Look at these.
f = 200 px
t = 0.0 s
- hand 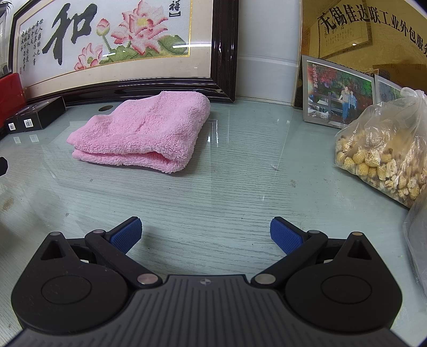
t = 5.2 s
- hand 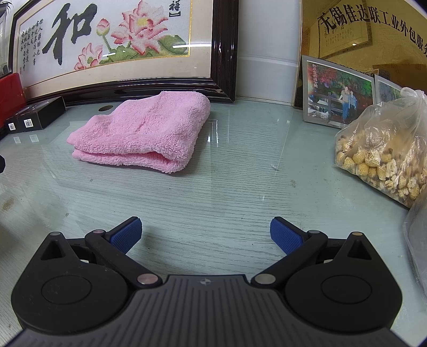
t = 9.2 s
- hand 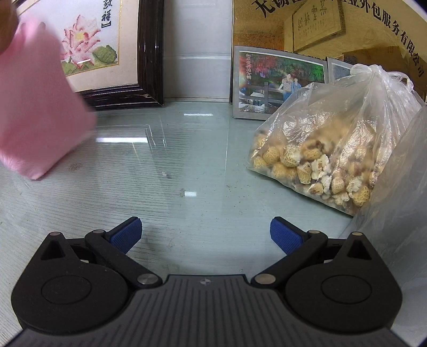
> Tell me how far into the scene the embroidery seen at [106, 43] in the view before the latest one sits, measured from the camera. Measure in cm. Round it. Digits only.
36
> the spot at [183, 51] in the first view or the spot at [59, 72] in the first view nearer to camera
spot at [183, 51] in the first view
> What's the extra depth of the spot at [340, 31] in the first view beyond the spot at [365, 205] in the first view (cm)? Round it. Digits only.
9
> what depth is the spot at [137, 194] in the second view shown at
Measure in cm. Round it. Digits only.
20
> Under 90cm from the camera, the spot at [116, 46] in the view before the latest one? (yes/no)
Yes.
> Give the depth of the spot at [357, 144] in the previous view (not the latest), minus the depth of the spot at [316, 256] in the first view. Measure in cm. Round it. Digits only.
13
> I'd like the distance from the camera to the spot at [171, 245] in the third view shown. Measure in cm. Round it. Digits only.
15
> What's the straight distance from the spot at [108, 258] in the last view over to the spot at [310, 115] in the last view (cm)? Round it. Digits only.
19
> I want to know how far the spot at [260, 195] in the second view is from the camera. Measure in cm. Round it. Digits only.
19
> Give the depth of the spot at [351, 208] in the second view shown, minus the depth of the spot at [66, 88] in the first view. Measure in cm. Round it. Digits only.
-25
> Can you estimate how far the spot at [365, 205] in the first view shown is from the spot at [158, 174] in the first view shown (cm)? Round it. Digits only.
25
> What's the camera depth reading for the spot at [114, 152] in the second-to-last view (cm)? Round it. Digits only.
21
